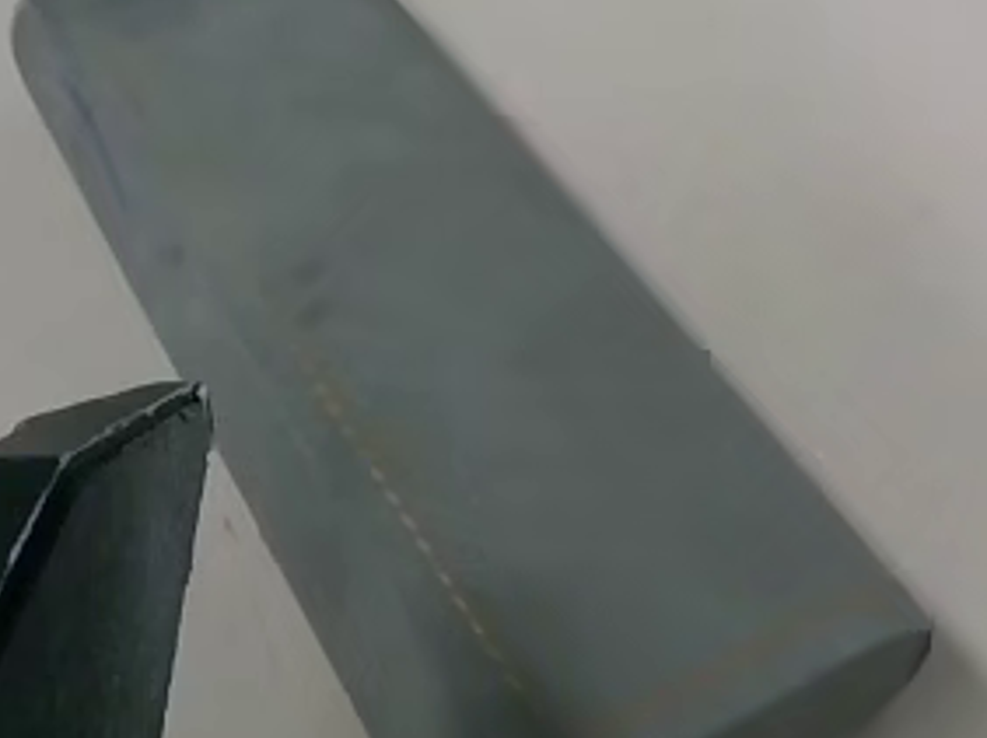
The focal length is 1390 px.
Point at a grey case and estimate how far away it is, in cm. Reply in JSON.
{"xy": [589, 606], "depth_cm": 12.9}
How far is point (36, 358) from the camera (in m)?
0.19
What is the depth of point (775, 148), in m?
0.21
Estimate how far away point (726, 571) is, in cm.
13.3
